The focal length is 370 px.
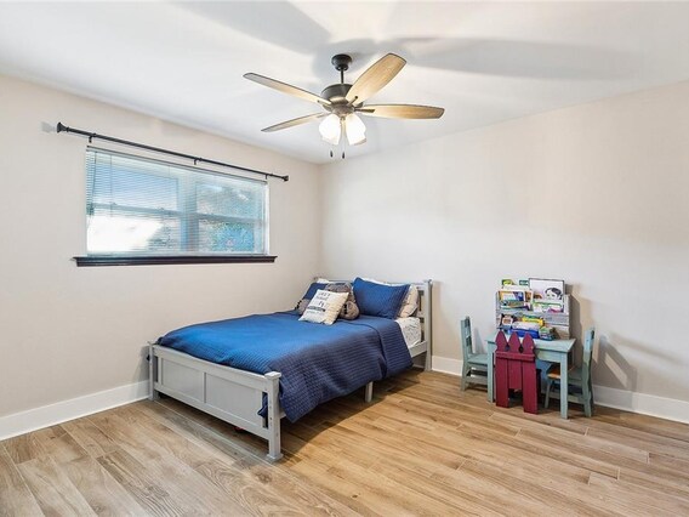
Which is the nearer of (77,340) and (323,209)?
(77,340)

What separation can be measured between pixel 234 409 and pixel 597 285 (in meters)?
2.88

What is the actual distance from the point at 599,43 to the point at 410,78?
43.2 inches

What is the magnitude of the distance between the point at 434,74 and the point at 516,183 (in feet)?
4.53

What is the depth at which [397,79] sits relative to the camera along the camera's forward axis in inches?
100.0

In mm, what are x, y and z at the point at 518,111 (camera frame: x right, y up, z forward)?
(1475, 1248, 3126)

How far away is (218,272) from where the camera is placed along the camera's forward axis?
3724 mm

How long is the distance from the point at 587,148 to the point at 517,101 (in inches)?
27.1

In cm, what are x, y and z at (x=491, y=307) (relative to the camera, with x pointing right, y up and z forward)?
(138, -46, 345)

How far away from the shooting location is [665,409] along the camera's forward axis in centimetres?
266

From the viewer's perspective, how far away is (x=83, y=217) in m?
2.84

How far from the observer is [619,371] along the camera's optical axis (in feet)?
9.31

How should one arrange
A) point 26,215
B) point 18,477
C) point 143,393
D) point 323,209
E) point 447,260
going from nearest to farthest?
point 18,477 → point 26,215 → point 143,393 → point 447,260 → point 323,209

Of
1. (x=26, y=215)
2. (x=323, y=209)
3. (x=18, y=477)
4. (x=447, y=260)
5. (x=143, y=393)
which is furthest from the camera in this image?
(x=323, y=209)

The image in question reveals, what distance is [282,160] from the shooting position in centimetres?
439

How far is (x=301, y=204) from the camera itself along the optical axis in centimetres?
465

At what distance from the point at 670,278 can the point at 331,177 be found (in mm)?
3466

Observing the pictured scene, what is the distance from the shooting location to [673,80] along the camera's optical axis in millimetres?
2586

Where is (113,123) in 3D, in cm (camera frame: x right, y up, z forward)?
(-185, 108, 299)

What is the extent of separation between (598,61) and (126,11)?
273 centimetres

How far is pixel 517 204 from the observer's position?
131 inches

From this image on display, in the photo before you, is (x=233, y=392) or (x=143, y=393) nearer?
(x=233, y=392)

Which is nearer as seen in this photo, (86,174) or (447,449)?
(447,449)
